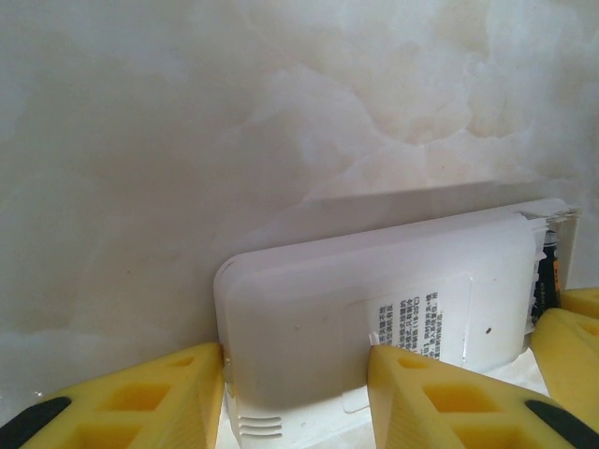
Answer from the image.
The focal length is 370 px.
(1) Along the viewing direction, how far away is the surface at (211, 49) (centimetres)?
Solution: 8.0 centimetres
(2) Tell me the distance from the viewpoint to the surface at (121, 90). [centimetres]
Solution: 7.5 centimetres
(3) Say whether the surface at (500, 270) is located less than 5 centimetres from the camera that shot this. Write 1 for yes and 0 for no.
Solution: 0
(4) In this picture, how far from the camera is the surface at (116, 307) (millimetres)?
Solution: 83 millimetres
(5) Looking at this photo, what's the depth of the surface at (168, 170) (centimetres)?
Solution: 8.2 centimetres
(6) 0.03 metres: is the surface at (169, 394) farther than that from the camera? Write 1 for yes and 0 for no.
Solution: 1
